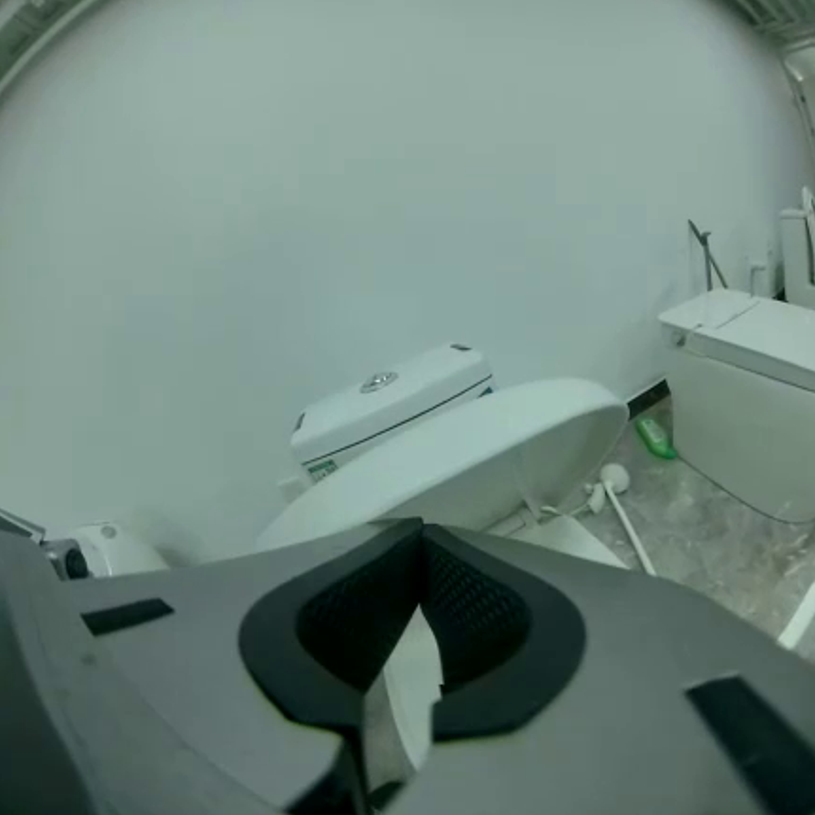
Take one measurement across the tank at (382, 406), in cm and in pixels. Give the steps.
Actual size ≈ 32.5 cm
Endpoints: (293, 453), (483, 355)
Size in pixels = √((483 - 293)² + (453 - 355)²) = 214 px
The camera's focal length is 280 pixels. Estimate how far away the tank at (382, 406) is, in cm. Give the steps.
Distance from the camera = focal length · actual size / size in pixels = 280 · 32.5 / 214 = 42.5 cm
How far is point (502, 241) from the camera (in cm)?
76.1
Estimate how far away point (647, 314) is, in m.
0.937
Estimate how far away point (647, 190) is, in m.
0.795
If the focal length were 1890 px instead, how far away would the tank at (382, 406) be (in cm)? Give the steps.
Distance from the camera = focal length · actual size / size in pixels = 1890 · 32.5 / 214 = 287.0 cm
